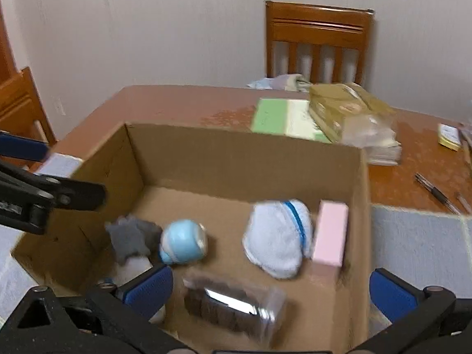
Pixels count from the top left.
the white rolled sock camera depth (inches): 12.0
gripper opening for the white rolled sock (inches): 2.9
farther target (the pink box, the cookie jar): pink box
